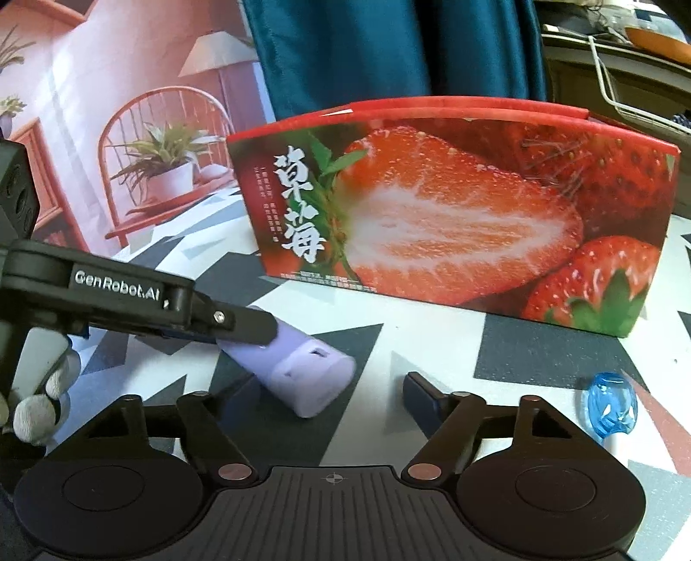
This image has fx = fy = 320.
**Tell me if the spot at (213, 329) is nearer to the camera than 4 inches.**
no

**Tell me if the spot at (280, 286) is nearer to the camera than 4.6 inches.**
no

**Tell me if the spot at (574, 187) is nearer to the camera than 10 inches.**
yes

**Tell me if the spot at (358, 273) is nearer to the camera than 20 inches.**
yes

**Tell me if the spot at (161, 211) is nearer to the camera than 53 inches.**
yes

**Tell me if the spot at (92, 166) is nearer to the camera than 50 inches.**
yes

